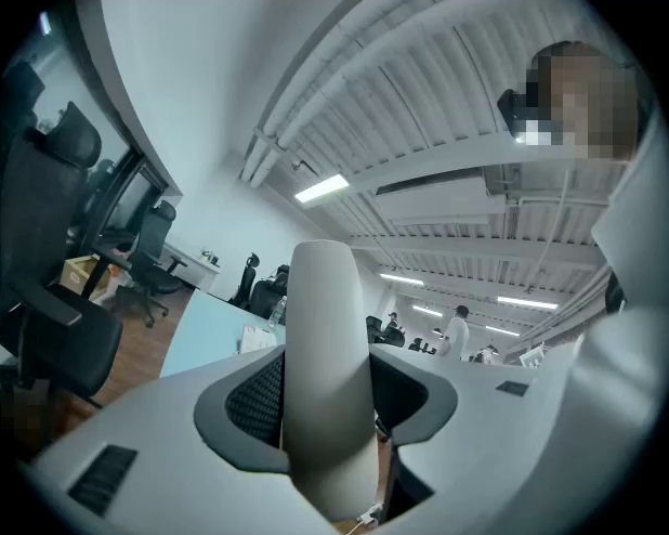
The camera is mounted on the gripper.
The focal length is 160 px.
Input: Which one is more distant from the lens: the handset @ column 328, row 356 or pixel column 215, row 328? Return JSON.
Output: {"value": "pixel column 215, row 328"}
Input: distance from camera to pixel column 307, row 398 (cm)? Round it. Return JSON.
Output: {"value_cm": 8}
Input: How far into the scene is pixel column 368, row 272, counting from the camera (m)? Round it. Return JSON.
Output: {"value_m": 5.17}
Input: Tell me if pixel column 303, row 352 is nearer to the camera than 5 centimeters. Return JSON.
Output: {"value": false}
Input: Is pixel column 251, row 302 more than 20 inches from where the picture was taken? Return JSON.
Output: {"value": true}
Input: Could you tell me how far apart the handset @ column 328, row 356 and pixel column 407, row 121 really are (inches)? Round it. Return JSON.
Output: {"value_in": 89}
